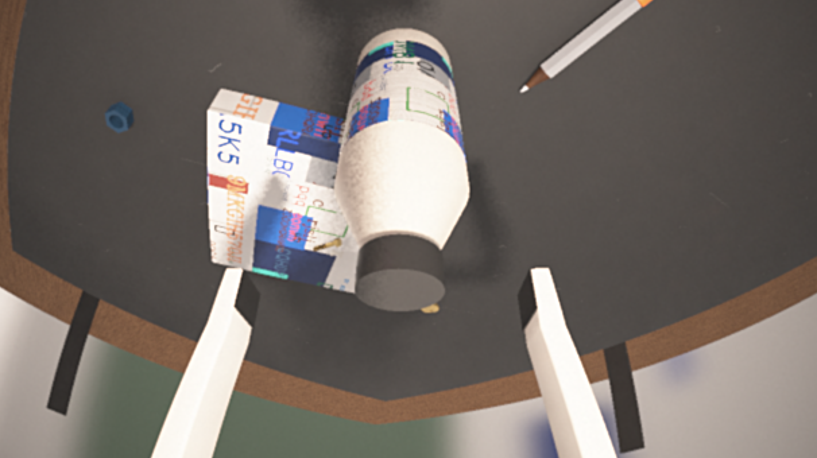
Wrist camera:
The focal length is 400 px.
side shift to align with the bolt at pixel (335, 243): 4.8 centimeters to the left
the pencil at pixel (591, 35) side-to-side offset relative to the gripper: 10.6 centimeters to the right
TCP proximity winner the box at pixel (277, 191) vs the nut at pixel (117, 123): The box
